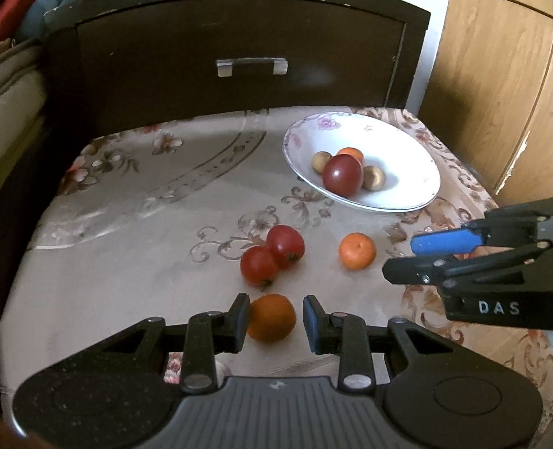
Where along the depth axis is the floral cloth-covered tabletop at pixel (x=147, y=247), counting from the camera? In inches, please. Number only.
Answer: 8.1
From the camera, how far is the spot at pixel (x=308, y=160)? In inches, please. Number only.
Answer: 11.1
Could you check which is nearer to the camera, the spot at pixel (x=374, y=176) or the spot at pixel (x=364, y=136)?
Answer: spot at pixel (x=374, y=176)
Estimate how far from the lens the spot at pixel (x=303, y=120) is. In inches, please. Number only.
Answer: 11.7
How much distance separates the camera from the spot at pixel (x=284, y=360)? In inches, please. Number only.
Answer: 6.3
Compared with the spot at pixel (x=462, y=152), is the spot at pixel (x=73, y=243) closer to the camera? Reply YES or NO.
Answer: YES
How far from the floral cloth-covered tabletop at pixel (x=147, y=247) is the spot at pixel (x=364, y=136)? In inches, please. Number only.
Answer: 10.9
